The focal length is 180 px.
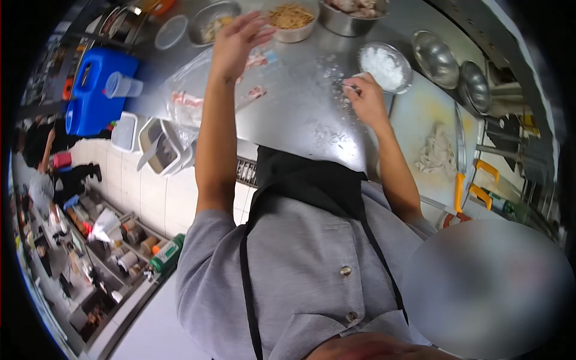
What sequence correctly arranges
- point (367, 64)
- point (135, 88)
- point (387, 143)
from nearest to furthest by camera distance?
1. point (387, 143)
2. point (367, 64)
3. point (135, 88)

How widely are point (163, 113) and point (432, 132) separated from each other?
81.6cm

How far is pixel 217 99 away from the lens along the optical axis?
0.852 feet

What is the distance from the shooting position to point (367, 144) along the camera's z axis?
1.496ft

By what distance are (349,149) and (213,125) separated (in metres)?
0.33

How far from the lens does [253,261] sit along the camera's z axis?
0.20 meters

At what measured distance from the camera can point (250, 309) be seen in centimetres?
15.6

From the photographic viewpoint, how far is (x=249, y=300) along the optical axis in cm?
16.4

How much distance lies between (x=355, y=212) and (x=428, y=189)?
38.7cm

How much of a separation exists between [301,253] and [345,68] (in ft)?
1.53

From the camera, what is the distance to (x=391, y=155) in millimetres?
334

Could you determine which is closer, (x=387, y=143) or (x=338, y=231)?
(x=338, y=231)

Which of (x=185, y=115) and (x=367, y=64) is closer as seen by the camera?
(x=367, y=64)

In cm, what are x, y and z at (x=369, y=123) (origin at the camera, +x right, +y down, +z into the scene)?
(15.7, -12.3, 33.3)

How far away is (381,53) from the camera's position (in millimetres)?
351

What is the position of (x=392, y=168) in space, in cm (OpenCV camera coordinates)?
(20.8, -3.4, 34.0)

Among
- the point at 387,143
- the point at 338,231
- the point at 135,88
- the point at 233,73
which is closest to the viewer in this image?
the point at 338,231

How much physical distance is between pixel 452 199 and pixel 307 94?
59.3cm

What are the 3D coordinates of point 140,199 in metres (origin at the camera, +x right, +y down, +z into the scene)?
(-1.638, 0.165, 1.490)

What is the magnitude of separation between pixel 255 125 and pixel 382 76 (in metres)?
0.38

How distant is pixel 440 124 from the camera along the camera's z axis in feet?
1.29

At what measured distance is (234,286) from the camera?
0.18m

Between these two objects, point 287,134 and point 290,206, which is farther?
point 287,134
